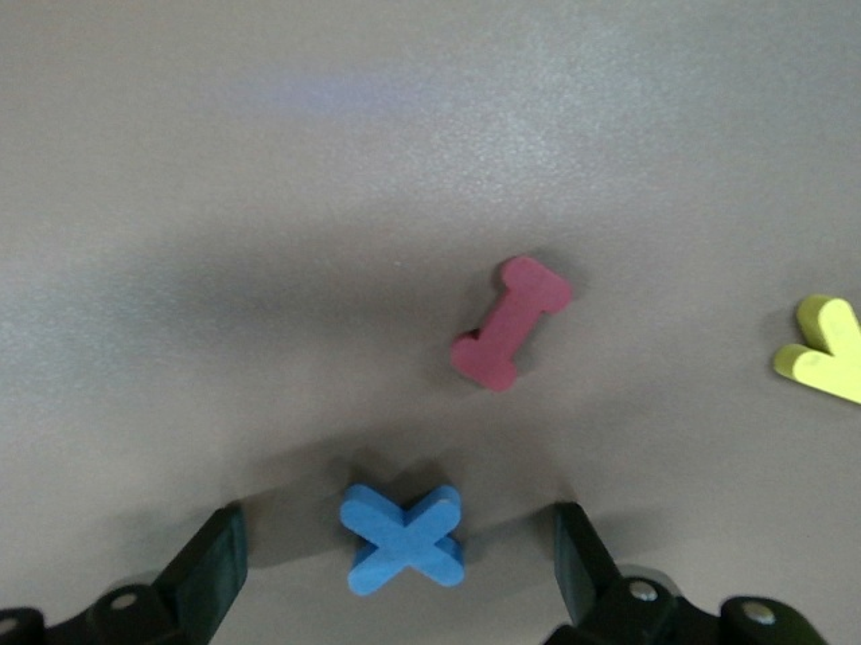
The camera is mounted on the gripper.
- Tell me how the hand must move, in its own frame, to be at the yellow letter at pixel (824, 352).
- 10.6 cm right / 5.7 cm up / 3.2 cm back.
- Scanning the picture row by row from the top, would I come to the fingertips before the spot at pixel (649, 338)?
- No.
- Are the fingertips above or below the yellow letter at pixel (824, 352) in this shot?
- Below.
